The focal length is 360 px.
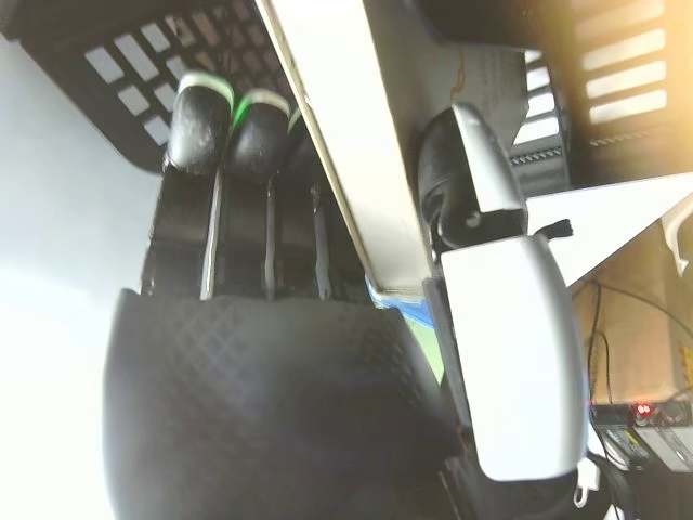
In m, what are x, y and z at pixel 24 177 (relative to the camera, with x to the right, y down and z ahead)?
(-0.211, -0.069, 0.220)

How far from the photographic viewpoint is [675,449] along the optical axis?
660 millimetres

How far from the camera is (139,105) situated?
21.6 centimetres

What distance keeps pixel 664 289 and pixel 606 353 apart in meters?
0.18

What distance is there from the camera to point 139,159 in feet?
0.71

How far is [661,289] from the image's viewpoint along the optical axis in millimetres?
746

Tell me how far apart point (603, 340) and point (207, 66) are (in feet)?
2.86

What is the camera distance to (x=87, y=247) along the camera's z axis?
27.9 centimetres

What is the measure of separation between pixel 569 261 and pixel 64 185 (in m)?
0.51

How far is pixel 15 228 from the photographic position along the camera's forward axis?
22.7cm

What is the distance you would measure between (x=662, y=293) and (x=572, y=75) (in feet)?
2.21

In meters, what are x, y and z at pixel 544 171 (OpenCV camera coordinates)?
(0.186, -0.114, 0.357)

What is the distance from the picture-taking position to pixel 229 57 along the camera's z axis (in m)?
0.26

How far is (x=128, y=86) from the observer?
8.31 inches

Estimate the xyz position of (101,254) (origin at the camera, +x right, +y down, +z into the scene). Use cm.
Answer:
(-21.1, -2.6, 29.3)

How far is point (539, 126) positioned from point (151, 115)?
0.32m

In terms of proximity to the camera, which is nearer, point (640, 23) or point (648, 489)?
point (640, 23)

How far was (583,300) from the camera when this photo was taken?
0.89m

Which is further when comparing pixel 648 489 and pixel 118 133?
pixel 648 489

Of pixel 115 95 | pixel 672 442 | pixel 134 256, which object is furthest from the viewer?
pixel 672 442

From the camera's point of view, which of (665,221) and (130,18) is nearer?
(130,18)

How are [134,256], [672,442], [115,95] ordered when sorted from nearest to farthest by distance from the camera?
[115,95], [134,256], [672,442]

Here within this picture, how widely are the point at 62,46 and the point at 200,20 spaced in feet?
0.30
